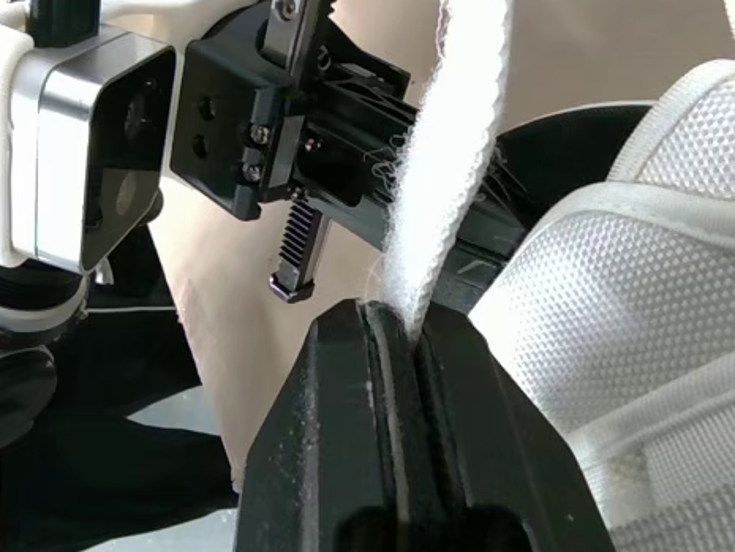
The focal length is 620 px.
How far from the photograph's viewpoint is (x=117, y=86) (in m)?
0.110

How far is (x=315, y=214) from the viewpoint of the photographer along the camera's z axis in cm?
18.3

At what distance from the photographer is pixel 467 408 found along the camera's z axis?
0.066m

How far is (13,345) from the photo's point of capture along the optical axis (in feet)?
0.797

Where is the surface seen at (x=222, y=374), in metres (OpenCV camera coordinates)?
(-0.073, 0.049, 0.307)

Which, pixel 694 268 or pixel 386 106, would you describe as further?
pixel 386 106

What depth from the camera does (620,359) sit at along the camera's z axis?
0.349 ft

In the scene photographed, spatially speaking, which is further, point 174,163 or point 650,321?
point 174,163

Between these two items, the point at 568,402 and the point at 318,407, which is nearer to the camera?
the point at 318,407

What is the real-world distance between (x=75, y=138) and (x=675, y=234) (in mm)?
103

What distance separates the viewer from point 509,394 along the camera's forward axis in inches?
2.72

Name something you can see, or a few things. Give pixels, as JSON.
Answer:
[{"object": "white strap", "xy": [465, 111]}]

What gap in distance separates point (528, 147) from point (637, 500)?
8.3 centimetres

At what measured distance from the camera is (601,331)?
0.356 feet

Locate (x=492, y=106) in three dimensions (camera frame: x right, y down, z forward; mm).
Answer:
(16, -22, 81)

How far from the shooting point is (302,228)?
0.614 feet

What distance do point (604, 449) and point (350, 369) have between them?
58mm

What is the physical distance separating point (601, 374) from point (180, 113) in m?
0.109
